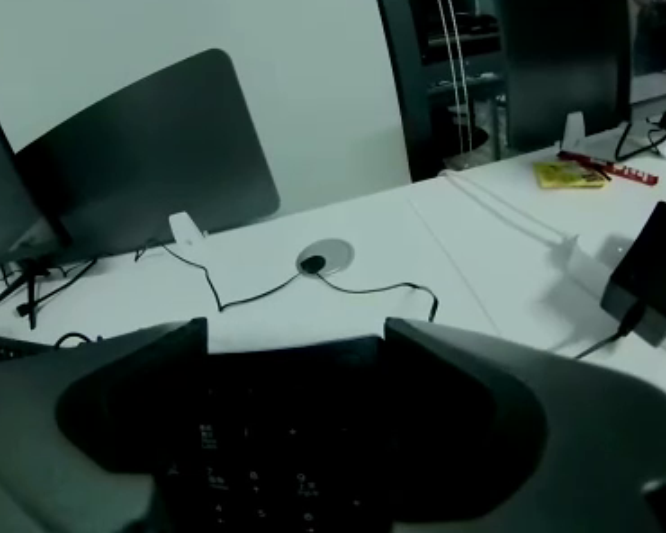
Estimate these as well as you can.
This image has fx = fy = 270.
Between pixel (153, 130) and pixel (467, 63), how far is it? In centimetres, please. Format: JSON
=> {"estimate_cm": 70.7}
Depth estimate for pixel (153, 130), please. In centimetres, please. Format: JSON
=> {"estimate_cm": 27.5}
Compute the norm of the vector from pixel (108, 153) to pixel (242, 234). In centimetres, please. Format: JSON
=> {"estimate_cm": 23.4}
